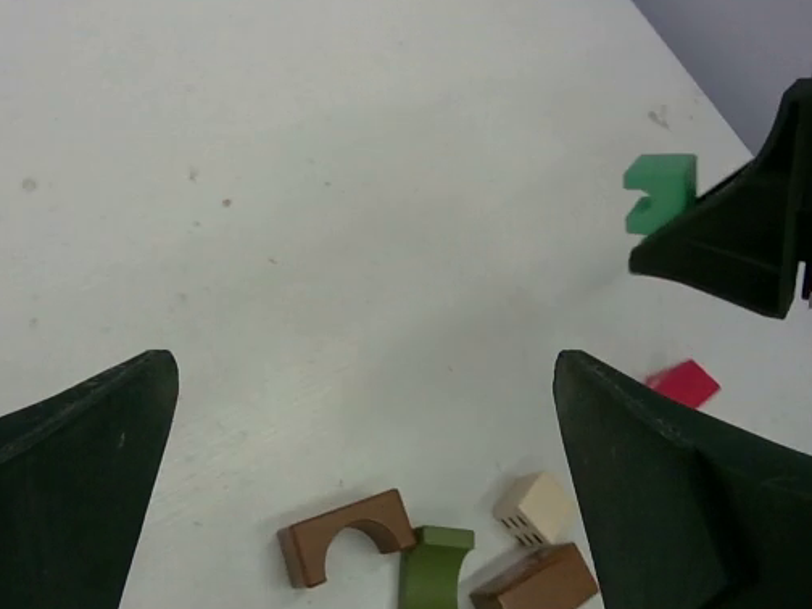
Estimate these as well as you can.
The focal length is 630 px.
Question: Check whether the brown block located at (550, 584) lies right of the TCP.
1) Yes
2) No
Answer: 1)

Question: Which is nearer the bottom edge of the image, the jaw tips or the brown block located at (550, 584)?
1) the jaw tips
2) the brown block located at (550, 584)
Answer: 2)

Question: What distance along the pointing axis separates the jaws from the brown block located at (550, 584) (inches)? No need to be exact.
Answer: 1 inch

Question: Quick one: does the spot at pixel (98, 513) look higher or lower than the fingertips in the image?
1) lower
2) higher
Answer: 1)

